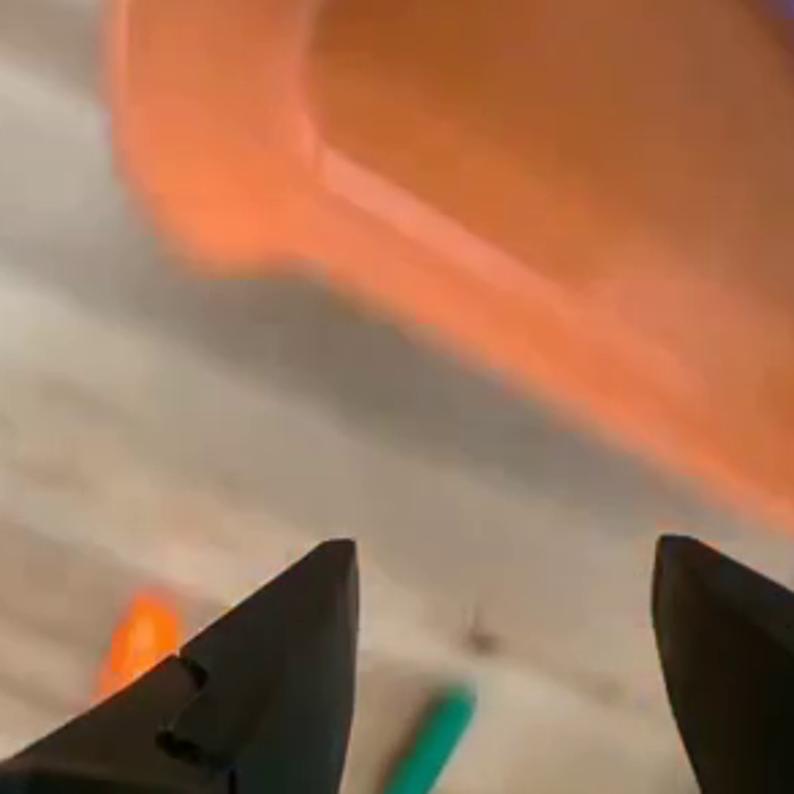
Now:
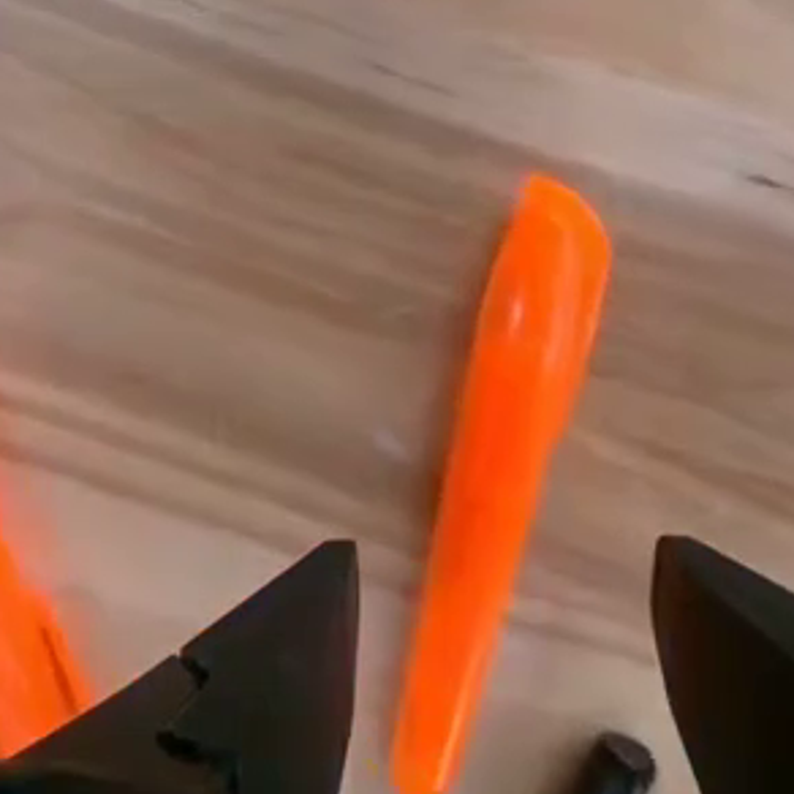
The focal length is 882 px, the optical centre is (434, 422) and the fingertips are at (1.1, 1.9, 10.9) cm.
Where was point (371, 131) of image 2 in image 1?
[65, 558]
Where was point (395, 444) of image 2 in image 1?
[75, 695]
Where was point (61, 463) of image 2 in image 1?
out of view
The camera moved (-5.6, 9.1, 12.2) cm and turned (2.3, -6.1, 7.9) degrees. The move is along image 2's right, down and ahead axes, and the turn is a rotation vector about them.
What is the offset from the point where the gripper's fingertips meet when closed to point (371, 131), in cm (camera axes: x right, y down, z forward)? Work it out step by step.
In image 1: (65, 558)
Lens distortion: small
With the camera's turn undone = (65, 558) rotated by (-2.3, 6.1, -7.9) degrees = (192, 631)
Parallax in y = 631 - 131 = 500 px
Pixels from centre = 631 - 422 = 209 px
Depth = (focal length * move down - pixels from centre * move ahead) / parallax = (882 * 9.1 - 209 * 12.2) / 500 = (8026.2 - 2549.8) / 500 = 5476.4 / 500 = 11.0 cm
Right of the camera = (x - centre x) * depth / focal length = (371 - 434) * 11.0 / 882 = -0.8 cm
Down from the camera = (y - centre y) * depth / focal length = (131 - 422) * 11.0 / 882 = -3.6 cm
Offset = (right, down, depth) - fingertips = (-0.8, -3.6, 11.0) - (1.1, 1.9, 10.9) = (-1.9, -5.5, 0.1) cm
Between the fingers? no
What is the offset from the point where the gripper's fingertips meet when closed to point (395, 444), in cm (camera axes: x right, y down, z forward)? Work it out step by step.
In image 1: (75, 695)
Lens distortion: small
With the camera's turn undone = (75, 695) rotated by (-2.3, 6.1, -7.9) degrees = (218, 764)
Parallax in y = 764 - 444 = 320 px
Pixels from centre = 764 - 422 = 342 px
Depth = (focal length * move down - pixels from centre * move ahead) / parallax = (882 * 9.1 - 342 * 12.2) / 320 = (8026.2 - 4172.4) / 320 = 3853.8 / 320 = 12.0 cm
Right of the camera = (x - centre x) * depth / focal length = (395 - 434) * 12.0 / 882 = -0.5 cm
Down from the camera = (y - centre y) * depth / focal length = (444 - 422) * 12.0 / 882 = 0.3 cm
Offset = (right, down, depth) - fingertips = (-0.5, 0.3, 12.0) - (1.1, 1.9, 10.9) = (-1.6, -1.6, 1.1) cm
Between the fingers? no
